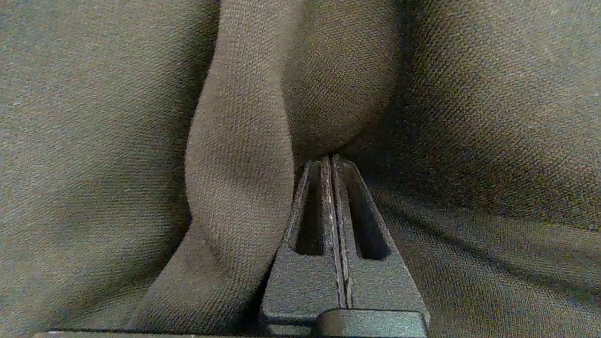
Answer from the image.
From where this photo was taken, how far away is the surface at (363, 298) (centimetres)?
7.1 cm

